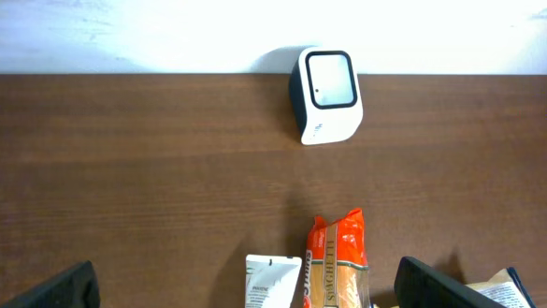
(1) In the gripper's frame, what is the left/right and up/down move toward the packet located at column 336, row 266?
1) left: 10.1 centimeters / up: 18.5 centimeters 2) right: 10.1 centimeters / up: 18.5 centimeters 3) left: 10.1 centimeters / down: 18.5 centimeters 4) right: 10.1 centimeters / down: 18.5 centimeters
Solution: 4)
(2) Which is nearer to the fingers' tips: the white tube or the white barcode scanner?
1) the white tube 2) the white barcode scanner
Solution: 1)
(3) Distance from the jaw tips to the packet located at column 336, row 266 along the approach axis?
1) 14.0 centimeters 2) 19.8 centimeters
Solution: 2)
